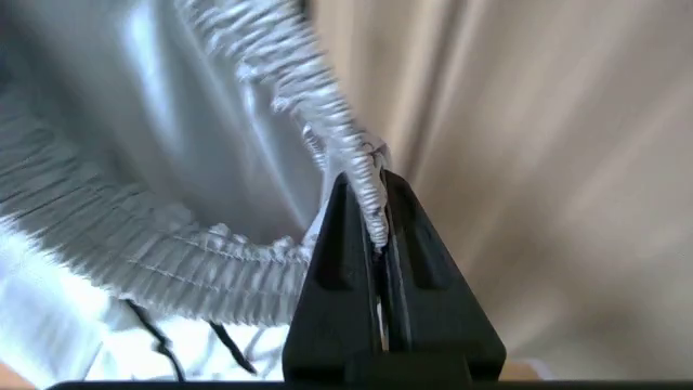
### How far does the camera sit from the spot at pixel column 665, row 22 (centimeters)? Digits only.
39.9

